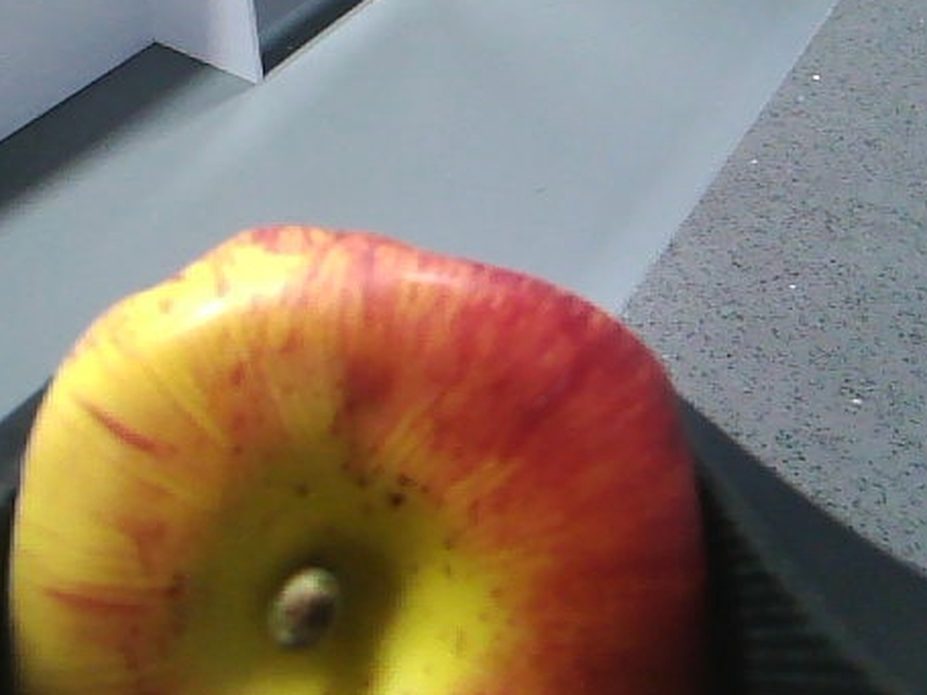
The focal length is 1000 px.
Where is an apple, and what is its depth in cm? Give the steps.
Position in the image: (349, 475)
Opposite edges: (23, 473), (693, 473)
Apparent size = 693 - 23 = 670 px
True size ≈ 5.7 cm
Depth = focal length * true size / apparent size = 1000 * 5.7 / 670 = 8.5 cm
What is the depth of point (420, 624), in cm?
8.5
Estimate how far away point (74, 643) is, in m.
0.08
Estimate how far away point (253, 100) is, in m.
2.19
